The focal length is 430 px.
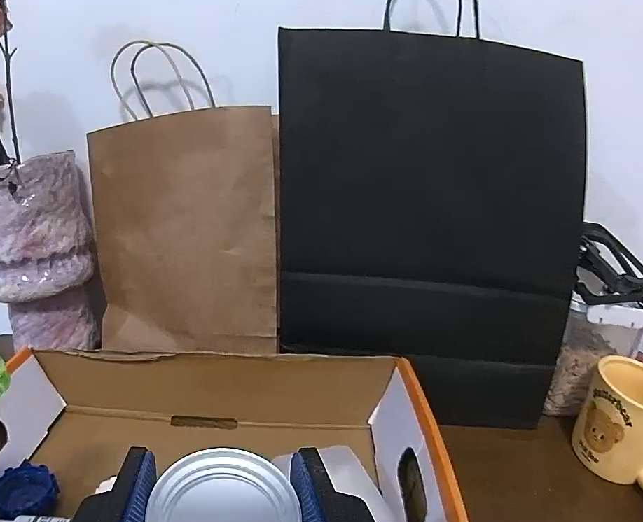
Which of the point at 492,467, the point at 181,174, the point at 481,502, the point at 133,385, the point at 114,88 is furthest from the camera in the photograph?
the point at 114,88

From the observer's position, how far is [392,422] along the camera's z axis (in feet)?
0.973

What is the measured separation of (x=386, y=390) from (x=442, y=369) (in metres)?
0.056

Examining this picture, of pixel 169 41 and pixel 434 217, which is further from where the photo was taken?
pixel 169 41

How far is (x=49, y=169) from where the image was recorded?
0.353m

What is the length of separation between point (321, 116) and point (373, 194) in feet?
0.231

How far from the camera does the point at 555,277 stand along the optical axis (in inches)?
12.60

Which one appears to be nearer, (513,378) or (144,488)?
(144,488)

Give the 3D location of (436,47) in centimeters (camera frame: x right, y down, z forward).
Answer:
(9.5, -16.5, 29.5)

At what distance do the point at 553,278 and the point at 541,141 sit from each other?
0.108 m

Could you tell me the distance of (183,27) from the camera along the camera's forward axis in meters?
0.392

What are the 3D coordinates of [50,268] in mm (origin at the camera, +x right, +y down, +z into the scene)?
(-263, -2, 364)

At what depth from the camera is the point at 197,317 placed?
0.393 metres

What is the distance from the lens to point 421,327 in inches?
13.50

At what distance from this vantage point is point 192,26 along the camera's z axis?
39.1 centimetres

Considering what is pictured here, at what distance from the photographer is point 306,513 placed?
88 mm

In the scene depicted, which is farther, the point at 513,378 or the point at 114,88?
the point at 114,88

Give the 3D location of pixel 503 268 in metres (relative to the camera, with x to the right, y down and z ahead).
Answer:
(0.147, 0.000, 0.325)

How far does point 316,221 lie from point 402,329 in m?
0.110

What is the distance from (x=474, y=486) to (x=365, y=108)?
29.1cm

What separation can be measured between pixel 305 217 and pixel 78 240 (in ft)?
0.794

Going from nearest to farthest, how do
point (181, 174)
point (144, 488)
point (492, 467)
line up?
point (144, 488) → point (492, 467) → point (181, 174)

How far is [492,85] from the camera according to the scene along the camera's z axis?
29.5 cm
